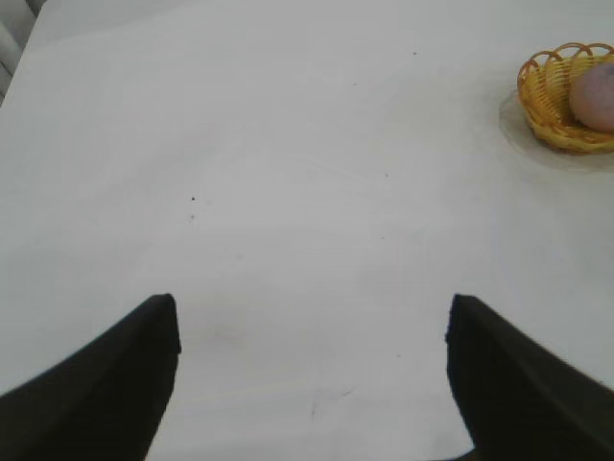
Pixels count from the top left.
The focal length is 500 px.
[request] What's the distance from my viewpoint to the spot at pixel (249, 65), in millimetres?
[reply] Close to 524 mm.
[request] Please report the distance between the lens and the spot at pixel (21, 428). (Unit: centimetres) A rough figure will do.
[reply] Around 7 cm.
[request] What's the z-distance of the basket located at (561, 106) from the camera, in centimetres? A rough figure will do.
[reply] Roughly 46 cm from the viewpoint.
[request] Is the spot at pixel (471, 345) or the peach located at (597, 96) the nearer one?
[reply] The spot at pixel (471, 345) is nearer the lens.
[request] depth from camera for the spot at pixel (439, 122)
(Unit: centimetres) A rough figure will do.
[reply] I'd estimate 47 cm.
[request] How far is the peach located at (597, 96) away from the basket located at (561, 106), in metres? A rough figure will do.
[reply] Estimated: 0.04 m.
